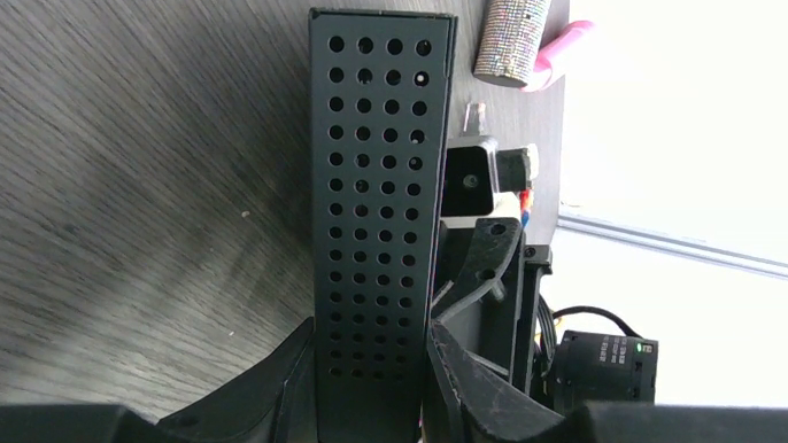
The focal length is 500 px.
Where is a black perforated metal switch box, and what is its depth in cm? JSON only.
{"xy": [381, 53], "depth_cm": 9.5}
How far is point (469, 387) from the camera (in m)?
0.088
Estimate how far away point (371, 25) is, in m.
0.094
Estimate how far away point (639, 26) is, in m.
0.574
